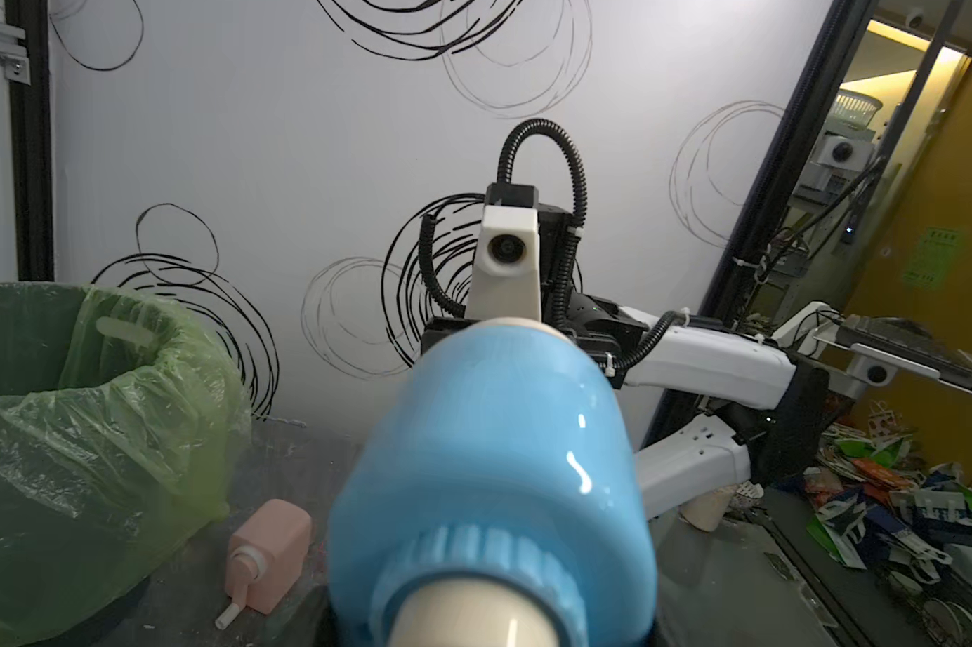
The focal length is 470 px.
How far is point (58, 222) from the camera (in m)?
0.701
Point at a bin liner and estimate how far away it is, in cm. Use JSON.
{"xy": [34, 421], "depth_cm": 28.3}
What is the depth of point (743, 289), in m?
0.719
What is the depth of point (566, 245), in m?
0.369
